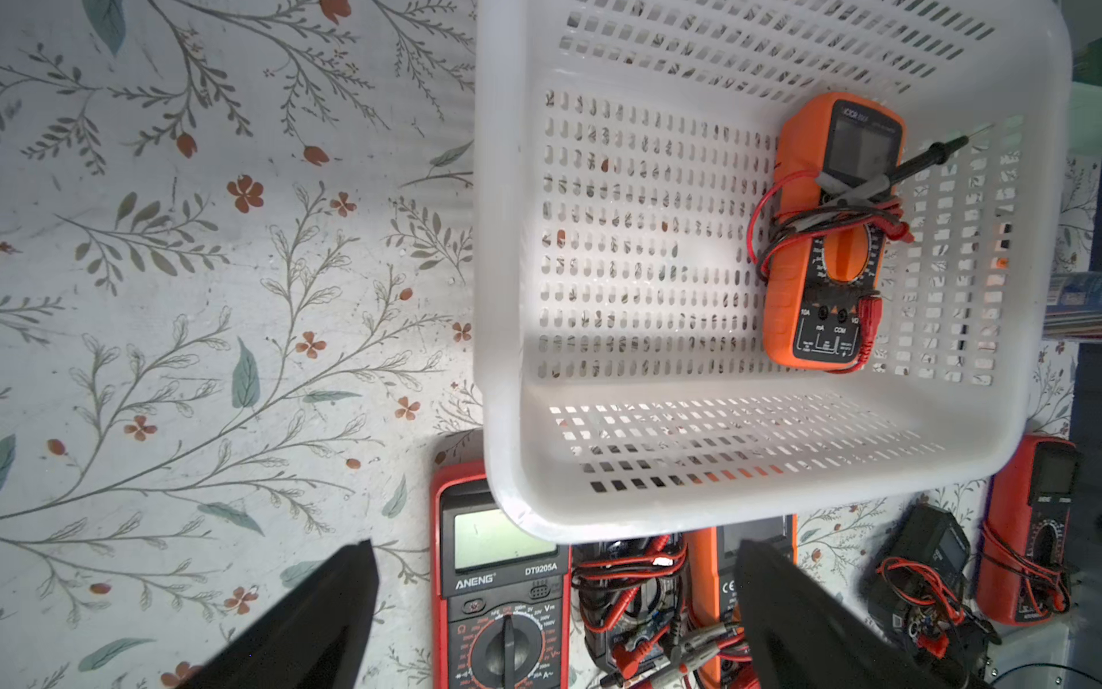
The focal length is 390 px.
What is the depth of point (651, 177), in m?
0.269
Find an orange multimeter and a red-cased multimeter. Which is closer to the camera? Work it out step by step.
Orange multimeter: at (844, 137), depth ~ 26.0 cm
Red-cased multimeter: at (499, 572), depth ~ 23.1 cm
Comparison: 23.1 < 26.0
Closer to the camera: red-cased multimeter
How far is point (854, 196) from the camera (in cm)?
25.4
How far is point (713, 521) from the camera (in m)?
0.181
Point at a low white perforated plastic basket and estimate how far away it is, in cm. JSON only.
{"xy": [652, 429], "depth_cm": 23.3}
